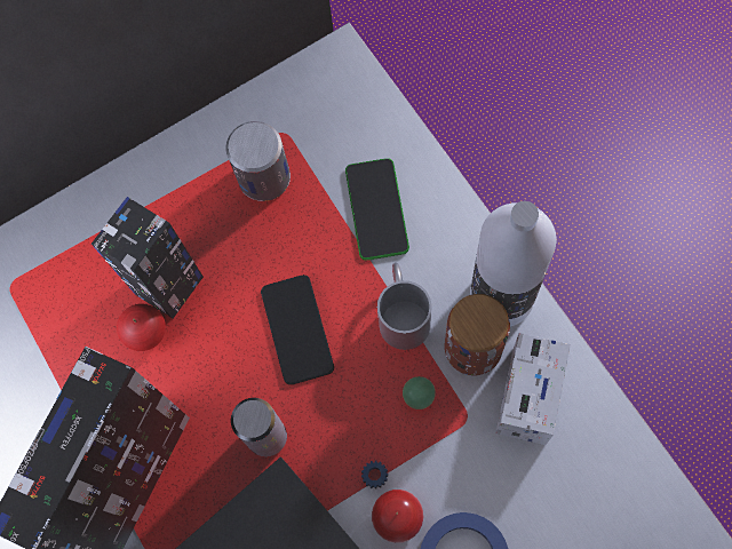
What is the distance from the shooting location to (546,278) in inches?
93.66

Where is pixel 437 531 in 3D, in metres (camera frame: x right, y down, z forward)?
(0.090, 0.321, 1.319)

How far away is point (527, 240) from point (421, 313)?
295mm

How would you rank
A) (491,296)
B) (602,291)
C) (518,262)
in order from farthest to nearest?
(602,291) → (491,296) → (518,262)

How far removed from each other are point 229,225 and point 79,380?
16.67 inches

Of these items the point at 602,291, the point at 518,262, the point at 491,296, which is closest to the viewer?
the point at 518,262

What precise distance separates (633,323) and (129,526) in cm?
135.6

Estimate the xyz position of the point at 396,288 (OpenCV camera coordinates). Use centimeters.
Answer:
(3.9, 1.9, 137.0)

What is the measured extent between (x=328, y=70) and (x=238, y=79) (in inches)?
8.15

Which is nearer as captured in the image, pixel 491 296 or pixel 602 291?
pixel 491 296

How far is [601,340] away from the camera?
233.0 cm

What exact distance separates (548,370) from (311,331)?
0.321 m

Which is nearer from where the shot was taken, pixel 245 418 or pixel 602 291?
pixel 245 418

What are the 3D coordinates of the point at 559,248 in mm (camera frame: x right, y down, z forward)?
(443, -59, 2399)

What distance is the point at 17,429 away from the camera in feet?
4.615

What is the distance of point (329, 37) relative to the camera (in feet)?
5.142

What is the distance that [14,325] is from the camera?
145.1cm

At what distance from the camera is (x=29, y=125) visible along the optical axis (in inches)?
58.21

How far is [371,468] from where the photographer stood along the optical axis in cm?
135.1

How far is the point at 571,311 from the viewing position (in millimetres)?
2353

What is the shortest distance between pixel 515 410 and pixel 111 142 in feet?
2.496

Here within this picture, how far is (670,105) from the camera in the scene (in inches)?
98.31
